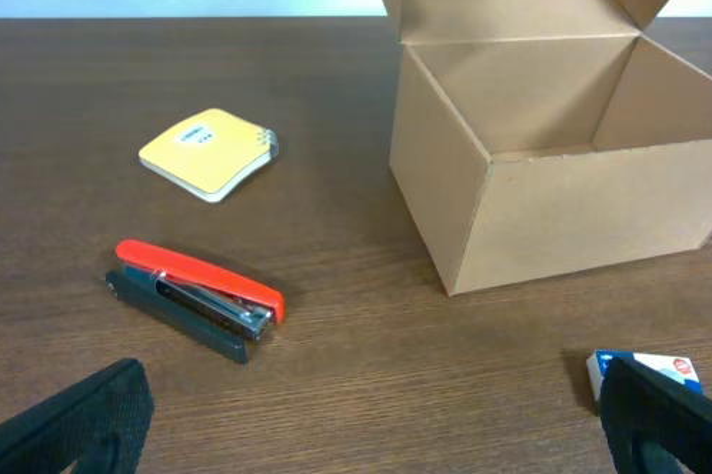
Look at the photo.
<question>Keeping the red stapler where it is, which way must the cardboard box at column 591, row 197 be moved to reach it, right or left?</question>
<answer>left</answer>
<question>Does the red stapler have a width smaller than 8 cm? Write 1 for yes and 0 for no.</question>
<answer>1</answer>
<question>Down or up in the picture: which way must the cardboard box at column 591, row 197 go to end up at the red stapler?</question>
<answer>down</answer>
